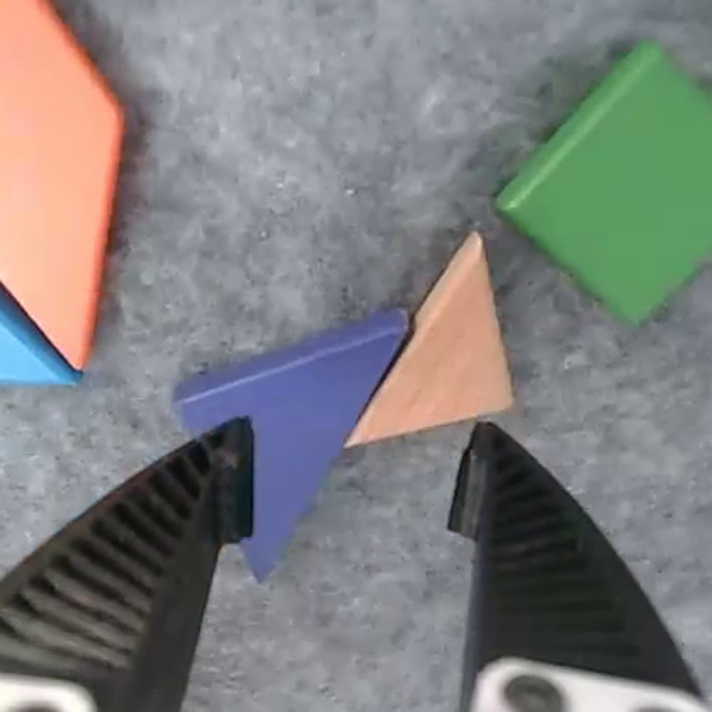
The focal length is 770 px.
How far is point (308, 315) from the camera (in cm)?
15.2
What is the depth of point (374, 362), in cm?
14.8
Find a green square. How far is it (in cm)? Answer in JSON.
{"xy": [639, 177], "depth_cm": 13.4}
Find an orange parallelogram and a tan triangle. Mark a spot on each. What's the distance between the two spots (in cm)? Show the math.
Orange parallelogram: pixel (36, 218), depth ≈ 13.7 cm
Tan triangle: pixel (449, 357), depth ≈ 14.7 cm
Difference in the image plane ≈ 8.0 cm
Depth difference = 14.7 − 13.7 = 1.0 cm
Total distance = √(difference in the image plane² + depth difference²) = √(8.0² + 1.0²) = 8.1 cm
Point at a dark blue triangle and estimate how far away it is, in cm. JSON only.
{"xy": [296, 412], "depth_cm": 15.3}
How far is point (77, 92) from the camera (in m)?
0.130
